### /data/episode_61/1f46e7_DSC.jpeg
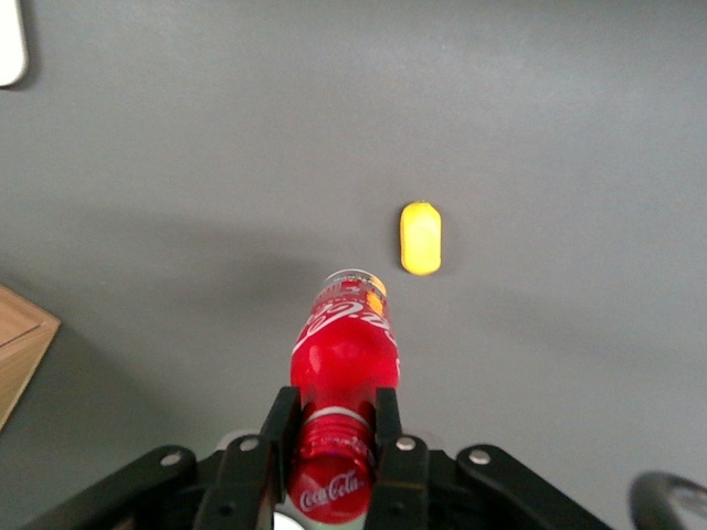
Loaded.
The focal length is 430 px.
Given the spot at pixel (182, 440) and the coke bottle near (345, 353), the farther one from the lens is the spot at pixel (182, 440).
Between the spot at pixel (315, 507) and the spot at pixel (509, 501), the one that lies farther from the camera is the spot at pixel (315, 507).
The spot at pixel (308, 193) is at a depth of 490 millimetres.
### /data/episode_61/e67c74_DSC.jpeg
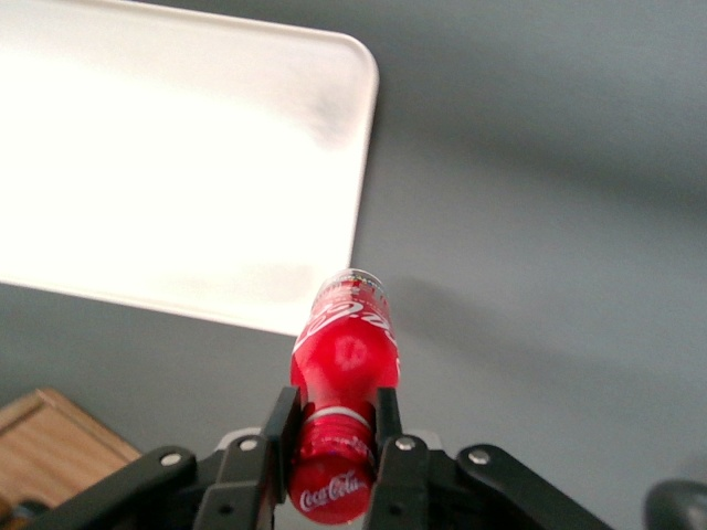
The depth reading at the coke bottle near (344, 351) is 177 millimetres.
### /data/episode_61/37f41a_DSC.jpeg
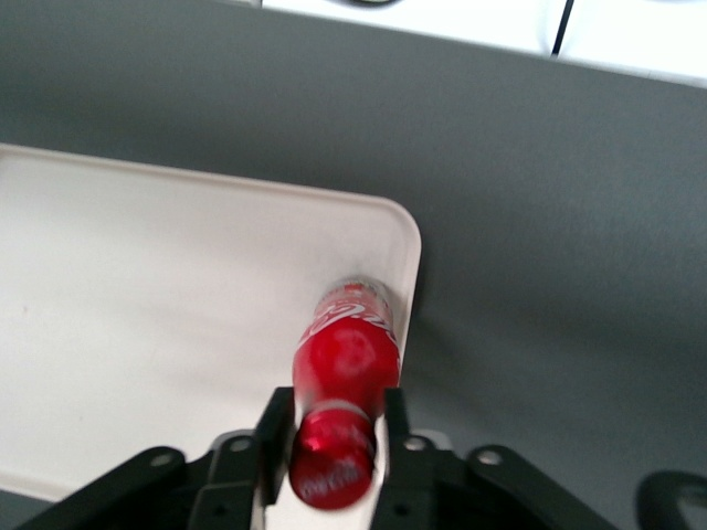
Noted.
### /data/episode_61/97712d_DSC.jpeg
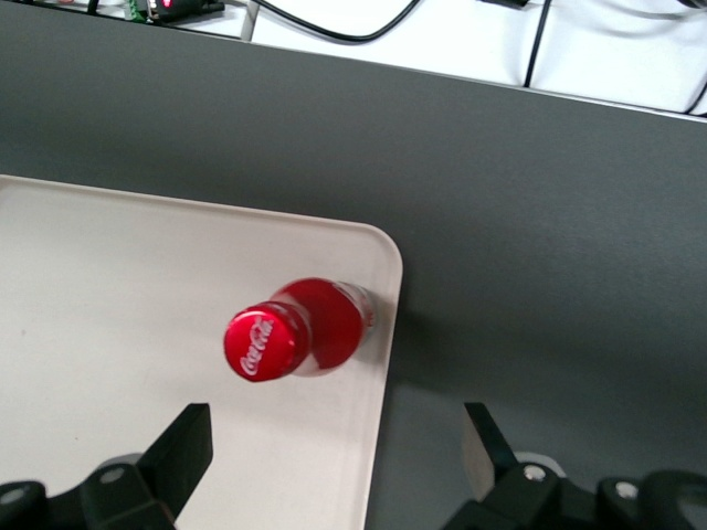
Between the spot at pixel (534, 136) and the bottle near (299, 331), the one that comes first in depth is the bottle near (299, 331).
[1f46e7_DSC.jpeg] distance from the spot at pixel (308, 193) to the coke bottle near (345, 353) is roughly 340 millimetres
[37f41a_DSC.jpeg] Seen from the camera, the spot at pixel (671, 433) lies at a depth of 290 millimetres.
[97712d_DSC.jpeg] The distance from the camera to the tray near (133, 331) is 342 millimetres.
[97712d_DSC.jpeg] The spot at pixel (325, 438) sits 322 millimetres from the camera.
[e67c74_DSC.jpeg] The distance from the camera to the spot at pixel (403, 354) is 409 millimetres.
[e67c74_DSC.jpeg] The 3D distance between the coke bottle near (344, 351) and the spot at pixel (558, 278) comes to 281 millimetres.
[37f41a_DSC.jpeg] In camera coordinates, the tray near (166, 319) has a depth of 326 millimetres.
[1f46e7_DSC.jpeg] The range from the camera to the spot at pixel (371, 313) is 213 millimetres.
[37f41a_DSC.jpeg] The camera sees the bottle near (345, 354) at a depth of 166 millimetres.
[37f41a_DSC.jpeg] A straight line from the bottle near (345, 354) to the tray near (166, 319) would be 214 millimetres long.
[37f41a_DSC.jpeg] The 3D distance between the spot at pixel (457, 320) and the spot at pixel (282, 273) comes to 133 millimetres.
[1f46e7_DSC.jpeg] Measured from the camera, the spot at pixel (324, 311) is 209 millimetres away.
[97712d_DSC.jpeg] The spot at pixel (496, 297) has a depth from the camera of 319 millimetres.
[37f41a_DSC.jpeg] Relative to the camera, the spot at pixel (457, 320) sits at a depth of 306 millimetres.
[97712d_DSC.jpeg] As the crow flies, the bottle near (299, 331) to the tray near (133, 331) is 226 millimetres.
